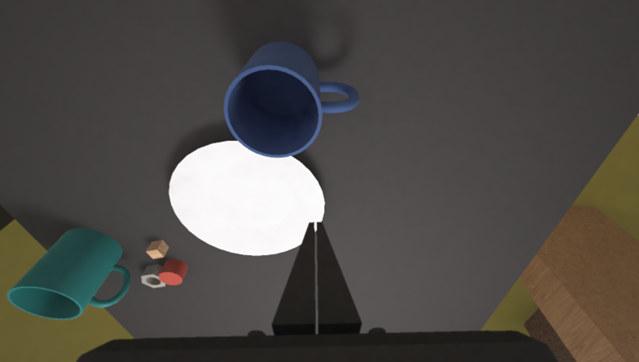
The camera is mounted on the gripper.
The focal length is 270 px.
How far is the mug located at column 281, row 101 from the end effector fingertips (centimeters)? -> From the fingertips, the distance to the mug located at column 281, row 101 comes to 20.9cm.
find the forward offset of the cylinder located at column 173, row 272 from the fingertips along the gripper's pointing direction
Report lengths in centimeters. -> The gripper's remaining advance to be level with the cylinder located at column 173, row 272 is 17.1cm.
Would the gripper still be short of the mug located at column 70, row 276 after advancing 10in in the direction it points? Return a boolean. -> false
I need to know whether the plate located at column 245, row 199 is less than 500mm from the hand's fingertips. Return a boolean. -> true
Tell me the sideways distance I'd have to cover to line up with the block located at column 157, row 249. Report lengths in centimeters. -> Lining my fingers up with the block located at column 157, row 249 takes a sideways move of 25.4cm left.
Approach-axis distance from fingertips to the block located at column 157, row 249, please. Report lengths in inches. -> Along the gripper's pointing direction, the block located at column 157, row 249 lies ahead of the fingertips by 7.1in.
